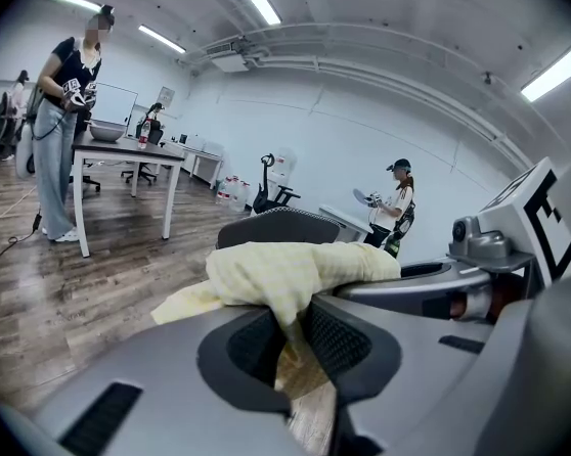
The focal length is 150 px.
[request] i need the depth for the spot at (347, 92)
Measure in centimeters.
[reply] 191.1
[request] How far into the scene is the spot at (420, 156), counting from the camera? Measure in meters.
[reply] 1.660
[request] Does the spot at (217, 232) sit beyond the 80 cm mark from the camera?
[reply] Yes.
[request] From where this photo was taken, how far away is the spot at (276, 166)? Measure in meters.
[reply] 2.352
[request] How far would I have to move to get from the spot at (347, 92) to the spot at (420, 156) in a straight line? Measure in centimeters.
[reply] 156.3
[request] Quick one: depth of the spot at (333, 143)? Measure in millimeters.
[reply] 2139
